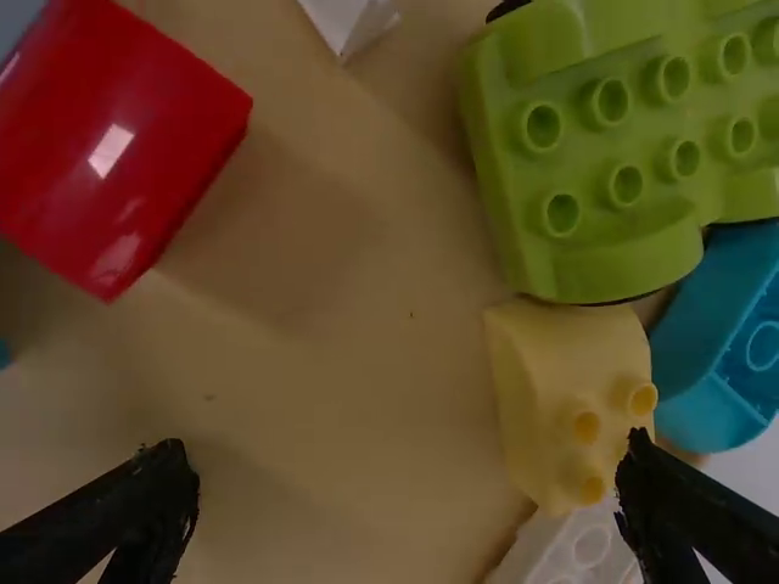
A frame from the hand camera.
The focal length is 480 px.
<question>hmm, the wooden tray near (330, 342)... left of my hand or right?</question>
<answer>Left.</answer>
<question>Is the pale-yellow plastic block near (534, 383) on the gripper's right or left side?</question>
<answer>Right.</answer>
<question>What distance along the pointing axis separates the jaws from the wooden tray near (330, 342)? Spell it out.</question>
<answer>Two centimetres.</answer>
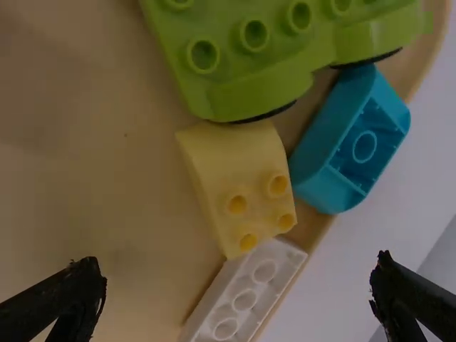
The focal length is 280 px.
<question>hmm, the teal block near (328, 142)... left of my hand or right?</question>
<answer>Right.</answer>
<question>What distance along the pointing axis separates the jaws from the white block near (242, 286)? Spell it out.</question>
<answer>Two centimetres.</answer>
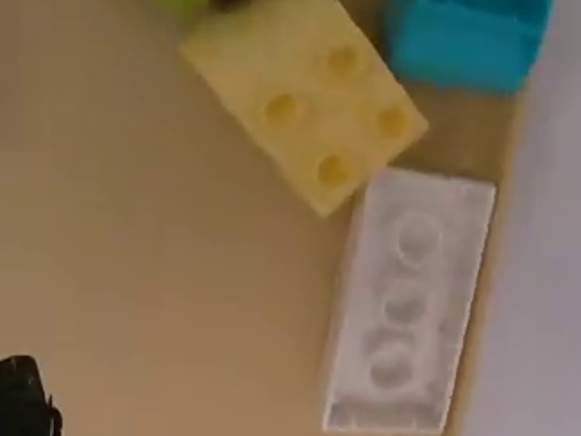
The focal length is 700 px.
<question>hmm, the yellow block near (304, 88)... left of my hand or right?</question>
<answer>Left.</answer>
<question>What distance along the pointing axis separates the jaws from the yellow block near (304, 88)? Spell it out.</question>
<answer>Seven centimetres.</answer>
